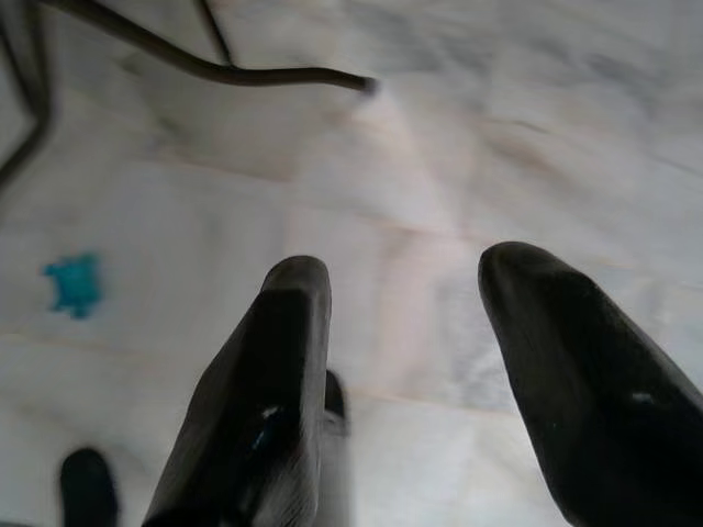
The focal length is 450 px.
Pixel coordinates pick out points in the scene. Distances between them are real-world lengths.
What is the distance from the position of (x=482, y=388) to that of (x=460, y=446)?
0.09m

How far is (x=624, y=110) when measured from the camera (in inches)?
31.60

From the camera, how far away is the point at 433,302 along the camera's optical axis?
0.67 m

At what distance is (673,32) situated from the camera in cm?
82.3

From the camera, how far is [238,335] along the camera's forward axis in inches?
2.68

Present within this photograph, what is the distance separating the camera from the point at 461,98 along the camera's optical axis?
2.590 ft

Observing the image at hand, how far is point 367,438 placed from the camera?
24.66 inches

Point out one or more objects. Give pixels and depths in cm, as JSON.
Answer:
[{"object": "floor", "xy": [494, 131], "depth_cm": 78.4}]

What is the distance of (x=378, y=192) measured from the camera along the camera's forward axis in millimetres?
739

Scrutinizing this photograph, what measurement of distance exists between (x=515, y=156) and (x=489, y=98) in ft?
0.38

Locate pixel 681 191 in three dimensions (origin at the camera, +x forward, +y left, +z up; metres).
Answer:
(0.797, -0.596, 0.123)

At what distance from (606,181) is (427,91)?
36.0cm

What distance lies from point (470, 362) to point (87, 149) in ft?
2.45

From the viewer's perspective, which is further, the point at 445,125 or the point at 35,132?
the point at 445,125

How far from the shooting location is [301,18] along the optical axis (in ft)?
2.65

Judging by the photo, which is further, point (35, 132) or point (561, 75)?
point (561, 75)

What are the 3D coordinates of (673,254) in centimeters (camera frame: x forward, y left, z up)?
(78.5, -57.3, 0.9)

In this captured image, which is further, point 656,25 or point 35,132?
point 656,25
